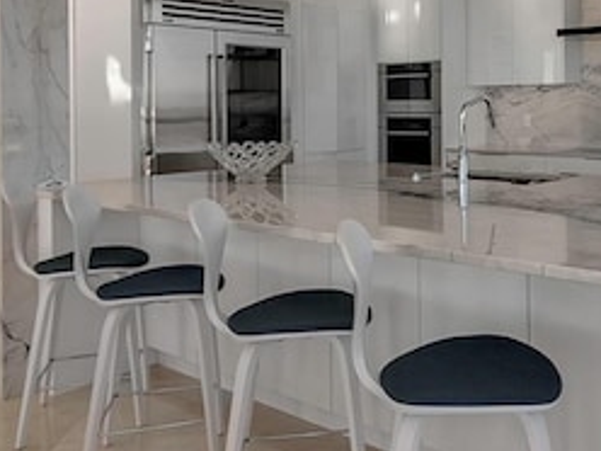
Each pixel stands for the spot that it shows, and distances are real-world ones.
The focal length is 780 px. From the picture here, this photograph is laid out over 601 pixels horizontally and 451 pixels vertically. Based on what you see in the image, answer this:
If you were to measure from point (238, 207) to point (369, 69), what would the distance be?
4183mm

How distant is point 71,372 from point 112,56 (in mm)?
2221

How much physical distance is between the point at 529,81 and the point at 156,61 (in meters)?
2.74

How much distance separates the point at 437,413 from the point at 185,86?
4132 mm

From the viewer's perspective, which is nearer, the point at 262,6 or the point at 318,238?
the point at 318,238

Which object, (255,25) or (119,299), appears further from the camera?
(255,25)

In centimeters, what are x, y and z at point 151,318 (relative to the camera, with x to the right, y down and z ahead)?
(-66, 41, 398)

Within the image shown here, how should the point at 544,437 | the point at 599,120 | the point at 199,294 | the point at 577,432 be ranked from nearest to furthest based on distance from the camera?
1. the point at 544,437
2. the point at 577,432
3. the point at 199,294
4. the point at 599,120

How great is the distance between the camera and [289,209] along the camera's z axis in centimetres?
260

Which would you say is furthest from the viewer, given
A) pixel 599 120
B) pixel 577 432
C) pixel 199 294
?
pixel 599 120

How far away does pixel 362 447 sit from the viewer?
2310 millimetres

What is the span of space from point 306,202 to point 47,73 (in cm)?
173

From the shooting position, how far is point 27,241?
12.8 feet

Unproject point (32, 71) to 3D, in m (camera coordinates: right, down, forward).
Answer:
(-1.17, -0.72, 3.81)

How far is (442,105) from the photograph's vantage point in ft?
20.8

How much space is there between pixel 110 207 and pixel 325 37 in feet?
11.4

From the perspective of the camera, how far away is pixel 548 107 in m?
6.16

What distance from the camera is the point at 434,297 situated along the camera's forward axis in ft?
8.07

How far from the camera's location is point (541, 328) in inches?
85.4

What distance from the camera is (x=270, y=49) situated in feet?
19.4

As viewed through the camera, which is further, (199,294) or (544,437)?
(199,294)

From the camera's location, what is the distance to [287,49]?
599 centimetres

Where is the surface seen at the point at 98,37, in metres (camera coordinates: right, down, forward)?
(-1.29, -1.25, 5.41)
